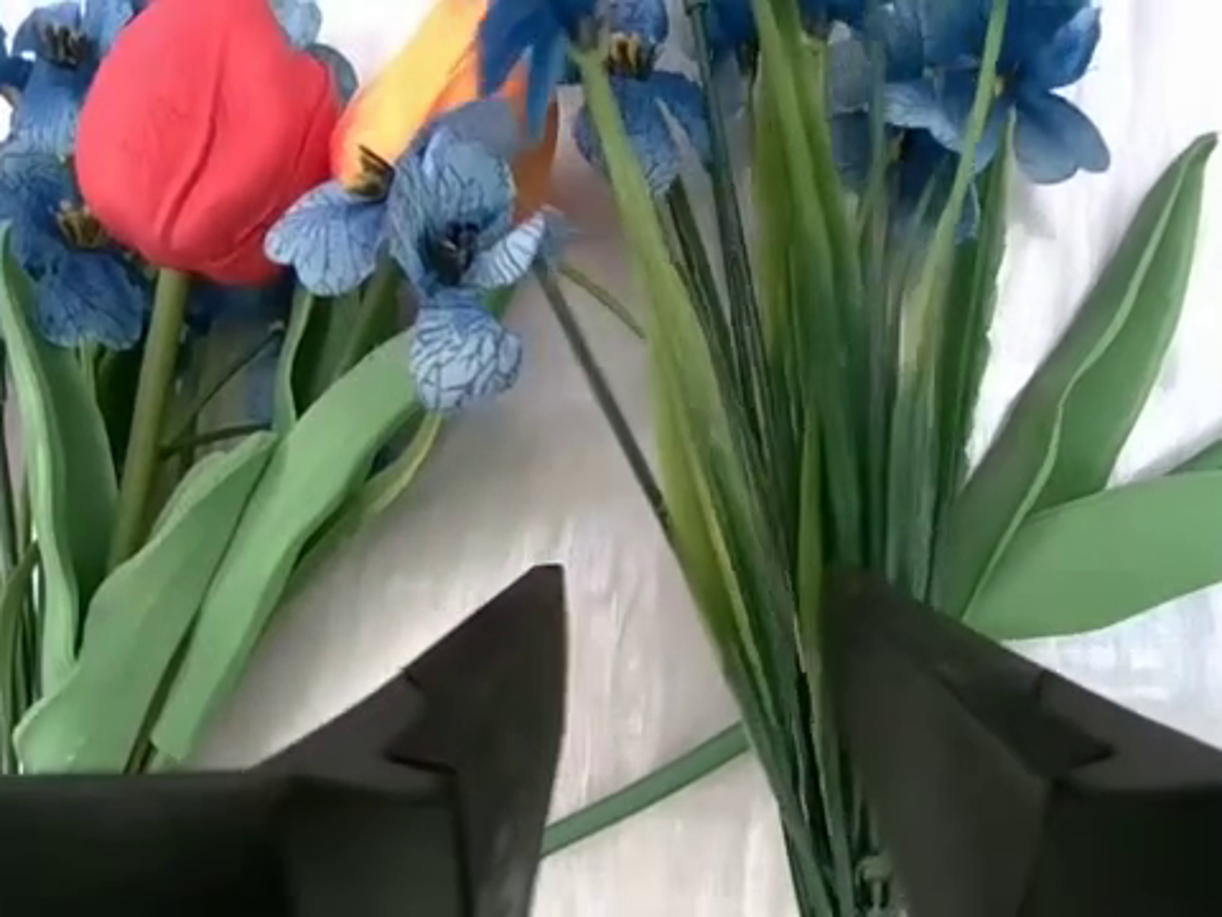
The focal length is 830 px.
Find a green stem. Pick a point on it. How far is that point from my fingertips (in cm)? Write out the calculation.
Where the fingertips would meet: at (696, 603), depth ≈ 10.9 cm
Green stem: at (141, 467), depth ≈ 13.6 cm
Forward = object depth - fingertip depth = 13.6 - 10.9 = 2.7 cm
Right of the fingertips ≈ -9.0 cm
Down from the fingertips ≈ -1.8 cm
Straight-line distance = √(forward² + right² + down²) = √(2.7² + (-9.0)² + (-1.8)²) = 9.6 cm
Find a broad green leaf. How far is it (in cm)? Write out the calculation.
Position in the image: (85, 722)
Edges: (107, 579), (189, 626)
Apparent size = √((189 - 107)² + (626 - 579)²) = 95 px
Physical size ≈ 1.4 cm
Distance from the camera = focal length · physical size / apparent size = 830 · 1.4 / 95 = 12.2 cm
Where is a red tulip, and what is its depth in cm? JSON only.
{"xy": [210, 110], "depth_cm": 12.4}
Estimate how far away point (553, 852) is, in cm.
14.4
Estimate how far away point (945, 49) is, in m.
0.110
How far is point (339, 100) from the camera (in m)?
0.141
